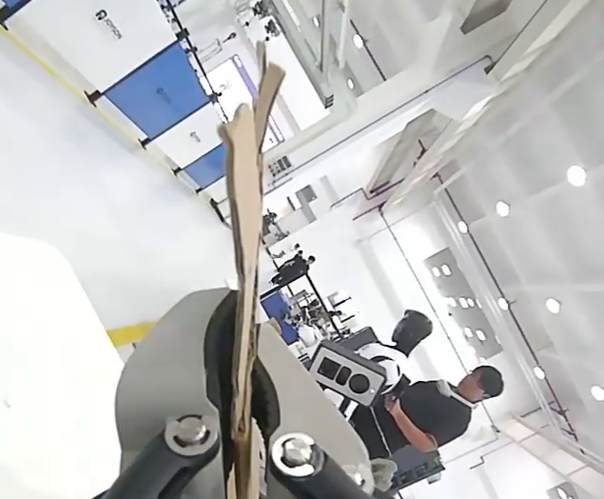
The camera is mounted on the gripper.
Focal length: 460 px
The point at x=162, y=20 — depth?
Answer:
395.3 cm.
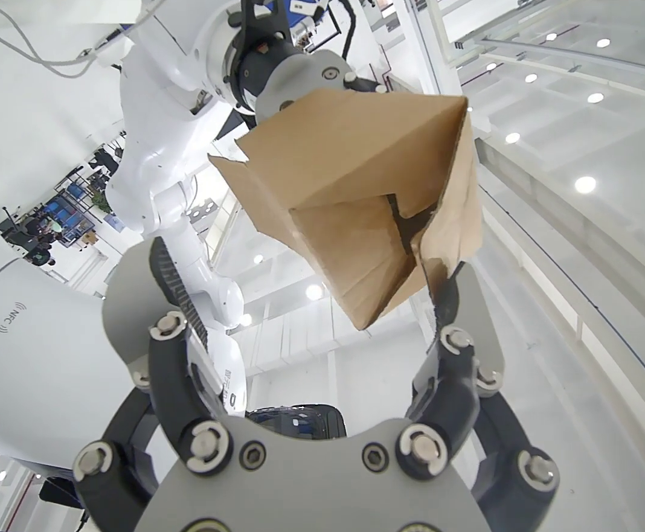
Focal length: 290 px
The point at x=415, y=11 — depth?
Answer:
487.2 cm.
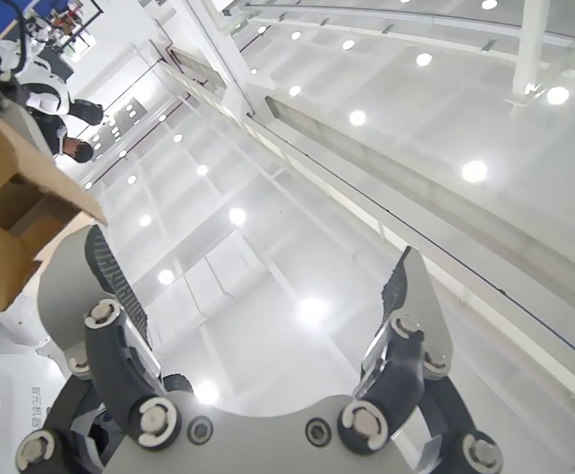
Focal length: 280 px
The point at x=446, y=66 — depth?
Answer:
415.5 cm.
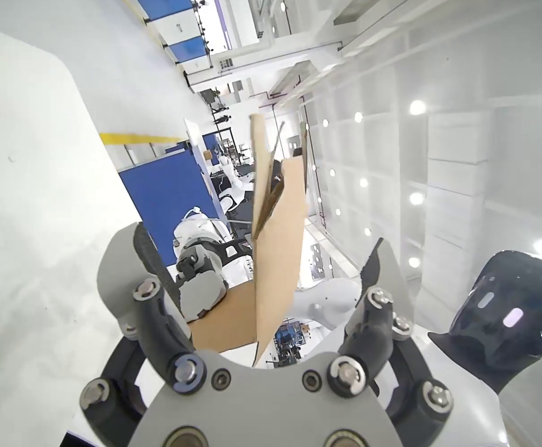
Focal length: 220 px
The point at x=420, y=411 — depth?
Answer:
5.8 cm.
